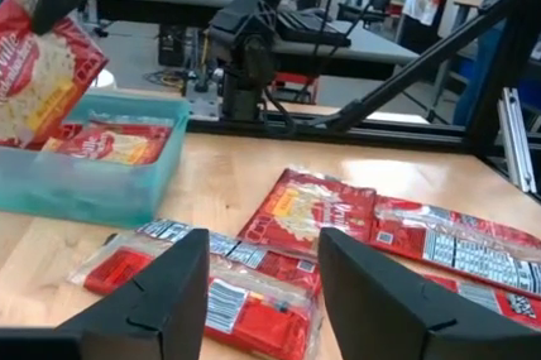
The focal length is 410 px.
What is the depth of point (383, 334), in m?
0.070
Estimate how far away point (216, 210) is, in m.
0.407
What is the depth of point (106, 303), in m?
0.067
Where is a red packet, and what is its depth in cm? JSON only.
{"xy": [312, 202], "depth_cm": 41.4}
